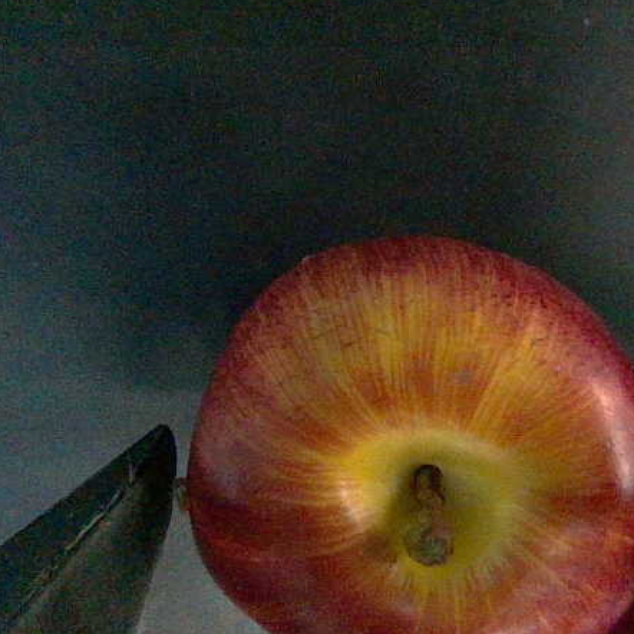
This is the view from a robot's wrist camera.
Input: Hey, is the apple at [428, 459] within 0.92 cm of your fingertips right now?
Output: no
